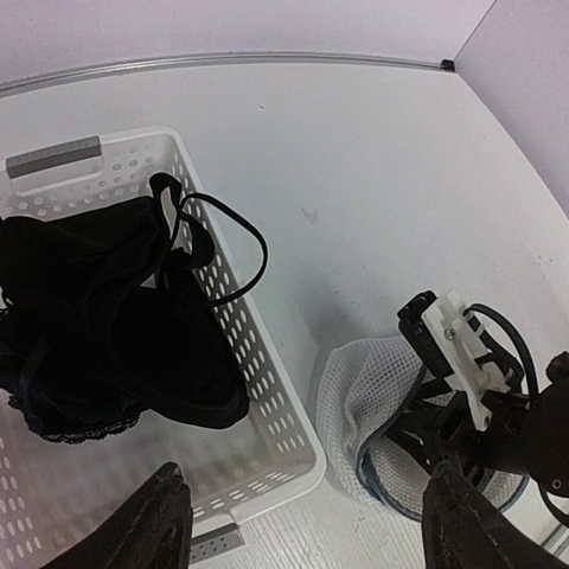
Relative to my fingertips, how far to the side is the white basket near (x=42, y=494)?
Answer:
left 0.195 metres
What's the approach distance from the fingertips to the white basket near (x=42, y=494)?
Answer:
0.069 metres
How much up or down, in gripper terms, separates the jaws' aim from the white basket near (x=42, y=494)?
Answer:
down 0.148 metres
